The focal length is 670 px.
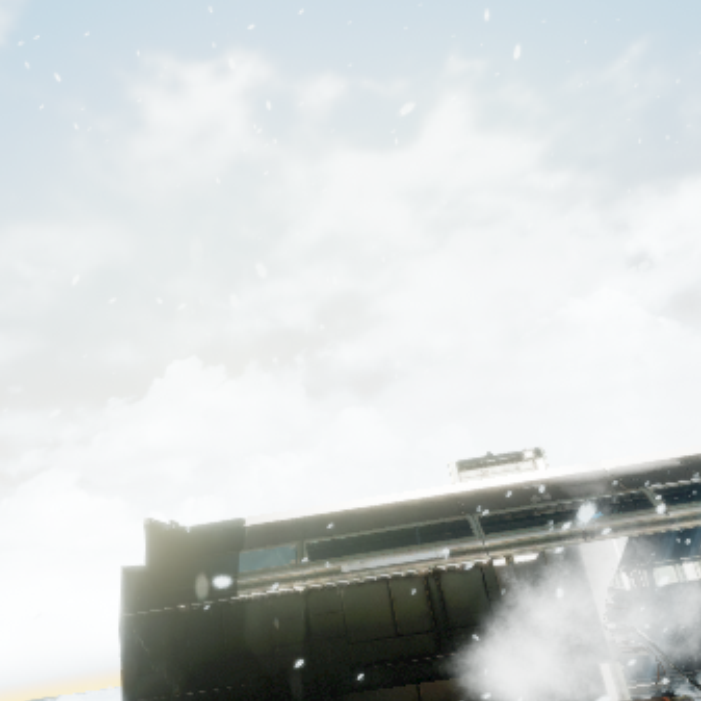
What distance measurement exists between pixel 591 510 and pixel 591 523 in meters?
5.79

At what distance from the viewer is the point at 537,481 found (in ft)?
53.4

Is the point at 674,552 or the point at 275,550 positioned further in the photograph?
the point at 674,552

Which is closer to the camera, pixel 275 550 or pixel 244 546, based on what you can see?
pixel 275 550

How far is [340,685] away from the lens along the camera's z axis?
12289 mm

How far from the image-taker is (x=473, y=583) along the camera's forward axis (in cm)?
1285

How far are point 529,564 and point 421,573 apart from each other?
2.06 meters

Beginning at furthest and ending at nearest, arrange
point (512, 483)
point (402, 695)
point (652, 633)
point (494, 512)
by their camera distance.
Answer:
point (652, 633)
point (512, 483)
point (494, 512)
point (402, 695)

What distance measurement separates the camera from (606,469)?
16630 millimetres

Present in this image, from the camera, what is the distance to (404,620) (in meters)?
12.6

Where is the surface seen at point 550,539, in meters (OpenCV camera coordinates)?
(3.77, 3.70, 13.51)

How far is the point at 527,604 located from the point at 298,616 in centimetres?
426

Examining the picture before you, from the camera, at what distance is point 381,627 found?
12.6 meters

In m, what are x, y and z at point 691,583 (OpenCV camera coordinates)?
(9.77, 6.83, 20.76)

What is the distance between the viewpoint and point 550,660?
12.6 meters

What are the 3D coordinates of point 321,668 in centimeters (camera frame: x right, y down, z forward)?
(-61, 583, 1238)

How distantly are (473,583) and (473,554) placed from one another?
656 millimetres

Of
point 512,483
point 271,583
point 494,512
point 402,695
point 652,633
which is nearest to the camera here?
point 402,695

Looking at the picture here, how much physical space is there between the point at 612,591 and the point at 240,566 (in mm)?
7021

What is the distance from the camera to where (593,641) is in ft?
40.2

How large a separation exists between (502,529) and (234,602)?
372 inches

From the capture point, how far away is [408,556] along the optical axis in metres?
13.5

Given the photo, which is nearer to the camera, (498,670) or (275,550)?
(498,670)
